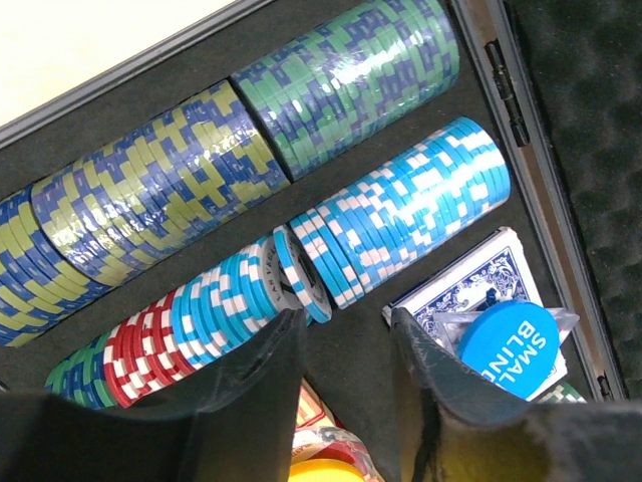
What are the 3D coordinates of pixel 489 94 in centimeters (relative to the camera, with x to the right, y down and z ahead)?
(6.5, -5.6, 16.0)

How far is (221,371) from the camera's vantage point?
0.09m

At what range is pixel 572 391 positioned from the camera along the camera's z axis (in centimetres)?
20.9

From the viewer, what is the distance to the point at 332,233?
0.488ft

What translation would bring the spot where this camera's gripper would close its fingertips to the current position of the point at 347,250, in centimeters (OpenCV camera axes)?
(0.0, -2.3, 0.0)

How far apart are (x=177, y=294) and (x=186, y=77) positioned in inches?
2.81

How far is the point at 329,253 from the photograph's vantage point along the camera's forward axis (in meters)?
0.15

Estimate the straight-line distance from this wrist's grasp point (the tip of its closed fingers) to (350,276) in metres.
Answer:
0.01

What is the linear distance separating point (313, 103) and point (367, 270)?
58mm

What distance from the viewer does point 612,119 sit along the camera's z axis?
16.5 cm

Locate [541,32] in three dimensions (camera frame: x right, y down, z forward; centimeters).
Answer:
(8.4, -8.0, 15.6)

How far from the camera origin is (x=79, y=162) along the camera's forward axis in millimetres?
137

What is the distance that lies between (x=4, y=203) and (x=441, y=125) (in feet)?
0.47

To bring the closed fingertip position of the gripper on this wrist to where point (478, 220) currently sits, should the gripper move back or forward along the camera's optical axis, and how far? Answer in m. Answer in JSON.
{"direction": "forward", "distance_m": 0.025}

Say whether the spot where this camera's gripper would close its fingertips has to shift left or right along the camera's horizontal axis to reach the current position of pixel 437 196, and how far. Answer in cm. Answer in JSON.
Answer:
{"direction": "right", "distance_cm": 3.2}

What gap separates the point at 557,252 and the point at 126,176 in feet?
0.58

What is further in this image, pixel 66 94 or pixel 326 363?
pixel 326 363

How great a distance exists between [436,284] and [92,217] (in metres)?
0.12

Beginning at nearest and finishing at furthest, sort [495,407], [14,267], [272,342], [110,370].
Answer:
[495,407] → [272,342] → [14,267] → [110,370]

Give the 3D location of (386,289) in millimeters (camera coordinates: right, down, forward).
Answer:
(27, 20, 173)

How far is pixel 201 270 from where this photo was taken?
0.515 feet

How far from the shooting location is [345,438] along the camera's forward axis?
0.572ft

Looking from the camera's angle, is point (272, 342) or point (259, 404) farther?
point (272, 342)

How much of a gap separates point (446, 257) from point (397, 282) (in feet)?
0.08

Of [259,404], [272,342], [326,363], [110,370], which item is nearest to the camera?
[259,404]

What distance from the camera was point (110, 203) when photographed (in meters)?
0.13

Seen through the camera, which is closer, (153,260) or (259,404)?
(259,404)
